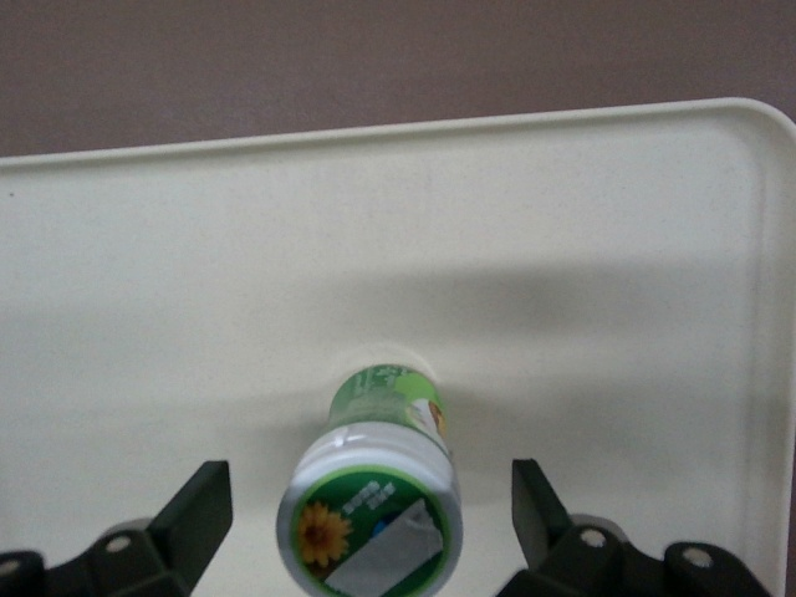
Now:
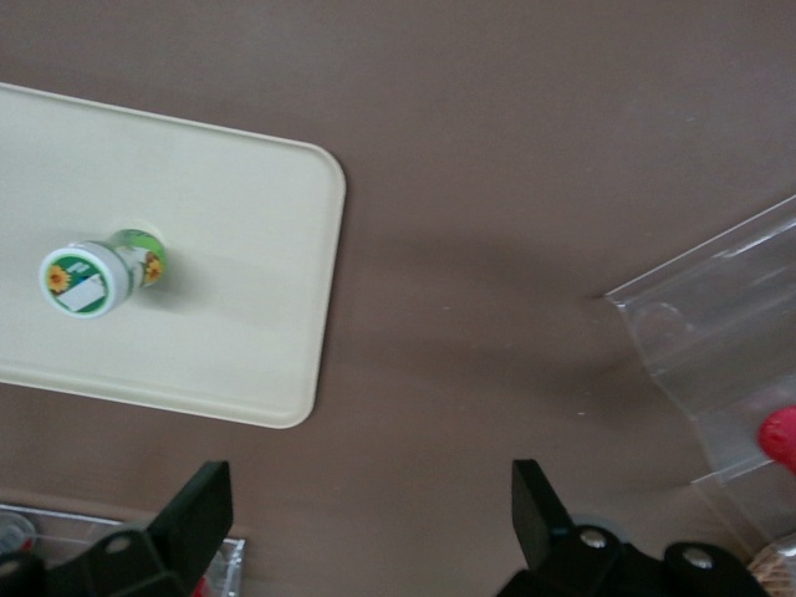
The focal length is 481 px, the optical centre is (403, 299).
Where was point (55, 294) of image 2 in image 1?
[318, 571]
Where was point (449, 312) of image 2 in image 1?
out of view
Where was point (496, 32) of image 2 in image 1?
out of view
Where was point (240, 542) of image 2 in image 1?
out of view
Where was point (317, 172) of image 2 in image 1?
[727, 159]
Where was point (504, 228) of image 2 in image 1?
out of view
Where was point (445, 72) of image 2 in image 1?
out of view
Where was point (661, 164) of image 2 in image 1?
out of view
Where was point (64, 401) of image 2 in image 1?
out of view
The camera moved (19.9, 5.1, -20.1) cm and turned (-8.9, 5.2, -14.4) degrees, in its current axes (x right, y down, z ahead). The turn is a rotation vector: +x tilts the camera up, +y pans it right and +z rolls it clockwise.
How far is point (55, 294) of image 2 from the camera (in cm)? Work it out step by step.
Same point in image 1: (318, 571)
Lens distortion: small
With the camera's turn undone = (318, 571) rotated by (8.9, -5.2, 14.4) degrees = (226, 453)
Shift in x = 226 - 55 = 171 px
Pixels from centre = 226 - 403 = -177 px
Depth = (focal length × move right - pixels from centre × move ahead) / shift = (481 × 19.9 - (-177) × (-20.1)) / 171 = (9571.9 - 3557.7) / 171 = 6014.2 / 171 = 35.2 cm
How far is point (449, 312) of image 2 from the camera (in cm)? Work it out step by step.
Same point in image 1: out of view, so can't triangulate
Depth ≈ 43.8 cm
